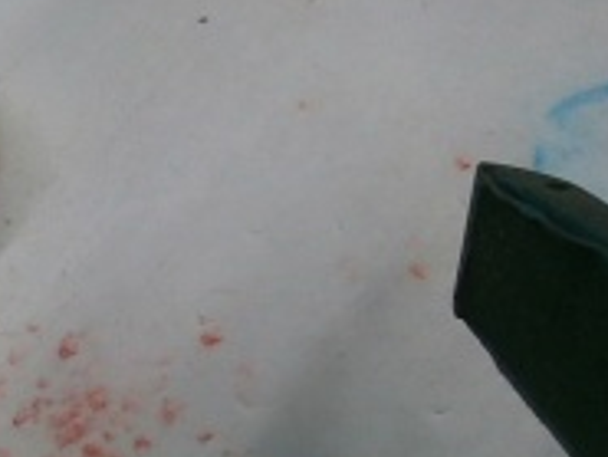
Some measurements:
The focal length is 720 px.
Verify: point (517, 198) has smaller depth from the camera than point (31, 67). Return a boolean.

true

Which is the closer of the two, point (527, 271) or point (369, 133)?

point (527, 271)

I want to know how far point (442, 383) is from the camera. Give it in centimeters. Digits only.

14.3

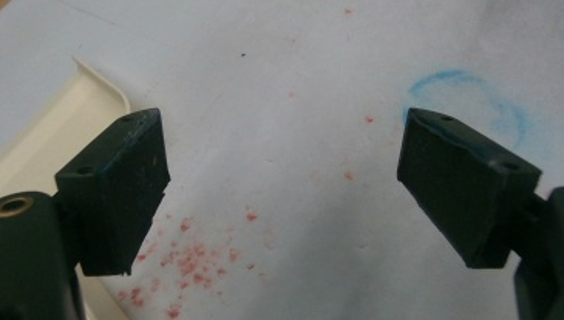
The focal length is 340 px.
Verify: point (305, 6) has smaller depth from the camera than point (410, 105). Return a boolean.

false

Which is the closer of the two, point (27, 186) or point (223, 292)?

point (223, 292)

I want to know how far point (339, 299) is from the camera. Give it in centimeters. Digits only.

12.6

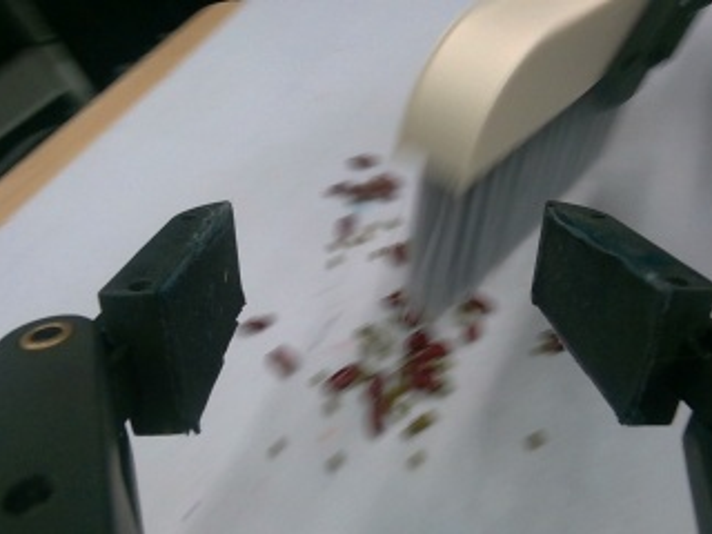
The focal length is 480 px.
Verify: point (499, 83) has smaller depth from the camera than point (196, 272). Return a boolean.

false

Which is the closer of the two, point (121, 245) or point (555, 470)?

point (555, 470)

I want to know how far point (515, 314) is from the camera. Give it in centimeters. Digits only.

22.4

